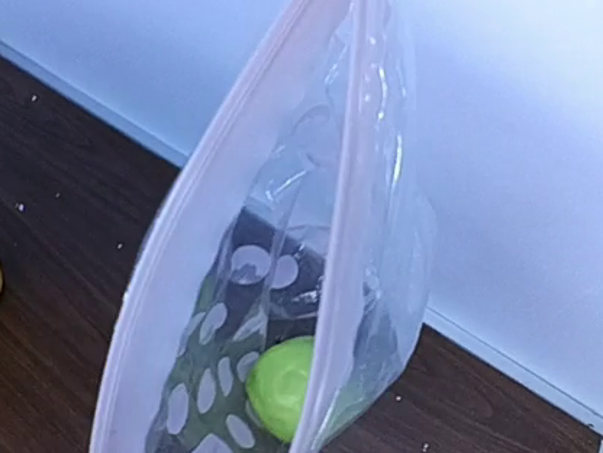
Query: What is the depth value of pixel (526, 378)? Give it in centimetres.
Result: 52.6 cm.
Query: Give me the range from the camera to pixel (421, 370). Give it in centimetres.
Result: 50.5 cm.
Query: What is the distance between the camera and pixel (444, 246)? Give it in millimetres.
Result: 502 mm.
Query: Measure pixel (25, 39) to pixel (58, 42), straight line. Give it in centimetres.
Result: 10.6 cm.
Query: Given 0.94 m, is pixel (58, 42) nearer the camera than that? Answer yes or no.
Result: Yes.
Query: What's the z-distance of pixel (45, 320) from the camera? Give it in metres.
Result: 0.444 m.
